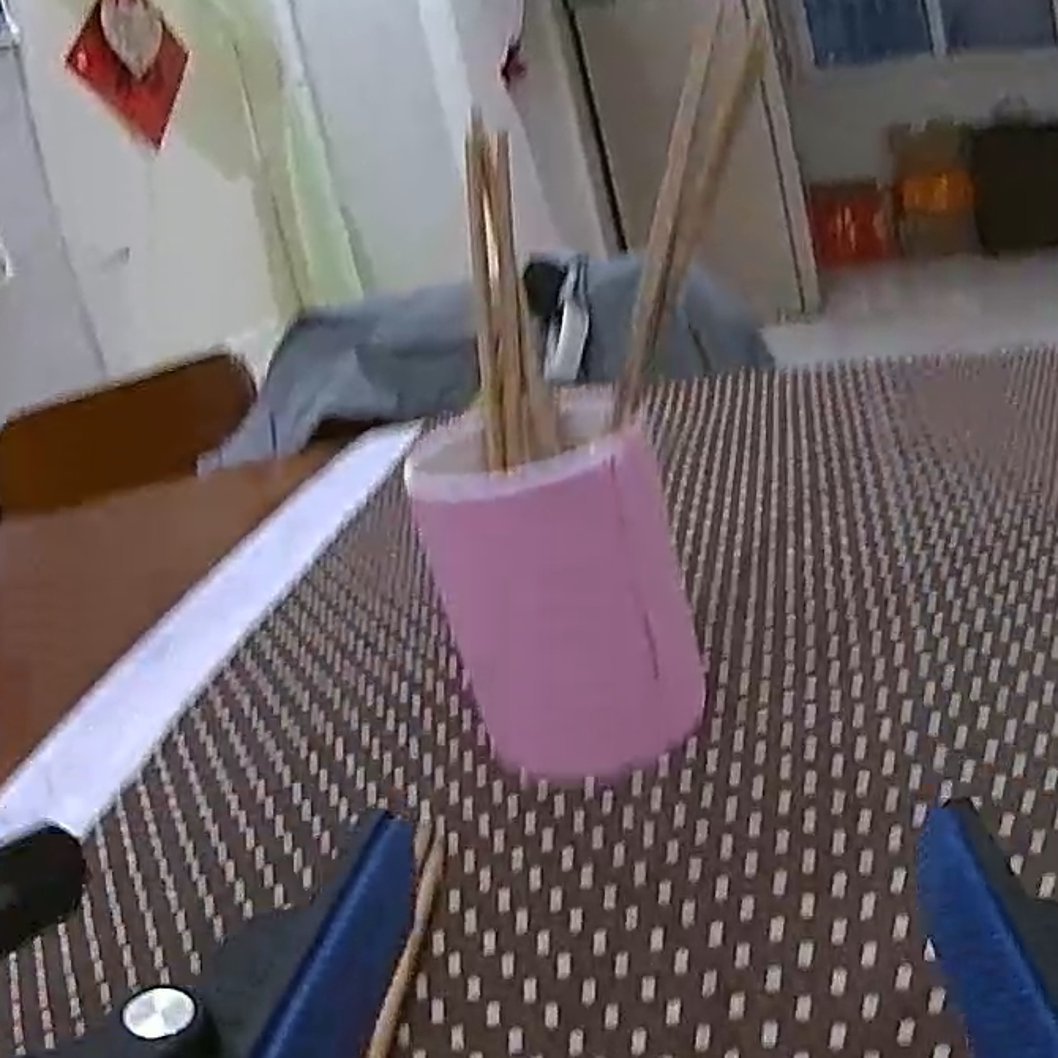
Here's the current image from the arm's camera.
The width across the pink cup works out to 3.0 in.
